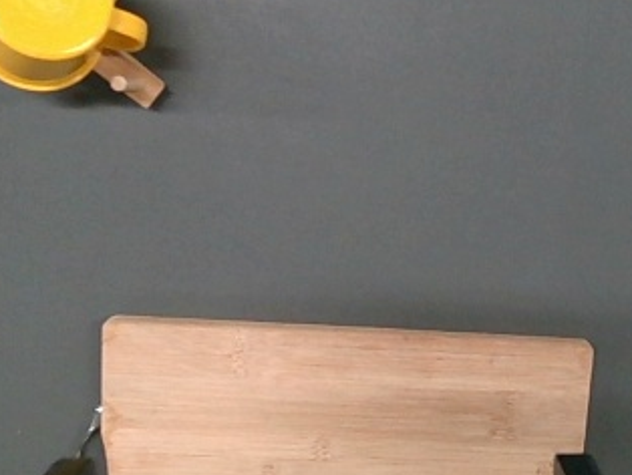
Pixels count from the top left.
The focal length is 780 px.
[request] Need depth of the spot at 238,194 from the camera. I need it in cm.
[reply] 52.3 centimeters
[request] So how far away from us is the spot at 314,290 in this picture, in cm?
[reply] 53.1 centimeters
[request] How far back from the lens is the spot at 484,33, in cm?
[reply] 49.7 centimeters
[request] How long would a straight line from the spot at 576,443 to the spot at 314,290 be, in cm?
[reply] 20.9 centimeters
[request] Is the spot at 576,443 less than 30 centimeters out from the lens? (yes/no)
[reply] no
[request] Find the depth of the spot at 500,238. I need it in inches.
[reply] 20.4 inches
